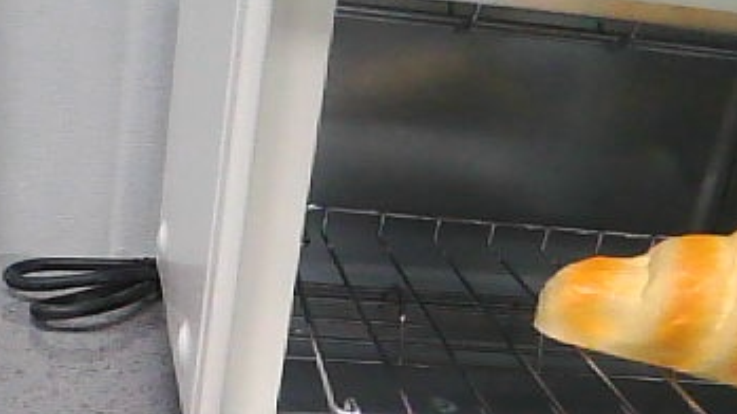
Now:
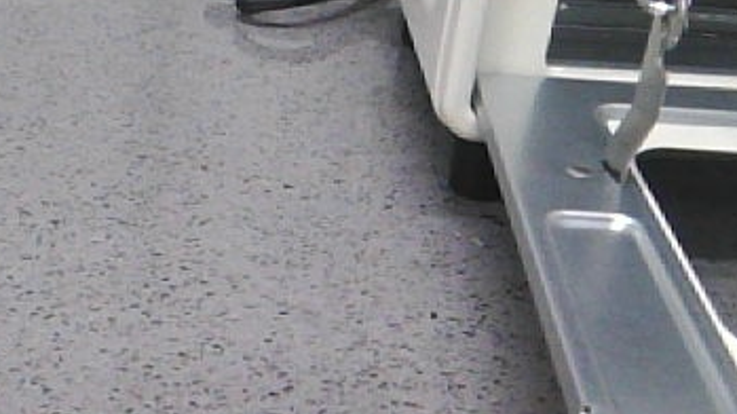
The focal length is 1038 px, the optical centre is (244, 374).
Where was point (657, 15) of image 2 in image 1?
out of view
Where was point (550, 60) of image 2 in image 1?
[280, 413]
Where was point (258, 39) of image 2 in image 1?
[50, 345]
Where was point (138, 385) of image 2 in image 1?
out of view
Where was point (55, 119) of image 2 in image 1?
out of view
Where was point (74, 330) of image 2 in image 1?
out of view
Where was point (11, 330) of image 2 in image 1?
out of view
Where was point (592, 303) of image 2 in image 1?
out of view
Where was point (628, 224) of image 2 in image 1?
out of view
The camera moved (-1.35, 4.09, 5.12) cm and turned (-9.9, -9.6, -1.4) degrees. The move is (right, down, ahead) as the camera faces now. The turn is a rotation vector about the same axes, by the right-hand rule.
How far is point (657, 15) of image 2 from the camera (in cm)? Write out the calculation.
Match in image 1: out of view, so can't triangulate
Depth by eye ≈ 22.2 cm
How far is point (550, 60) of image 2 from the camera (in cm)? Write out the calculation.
Match in image 1: (280, 413)
Lens distortion: small
Corrected for the turn = (280, 413) rotated by (9.9, 9.6, 1.4) degrees = (460, 234)
Disparity in y = 234 − 60 = 174 px
Pixels from centre = 234 − 374 = -140 px
Depth = (focal length × move down − pixels from centre × move ahead) / disparity = (1038 × 4.09 − (-140) × 5.12) / 174 = (4245.42 − (-716.8)) / 174 = 4962.22 / 174 = 28.5 cm
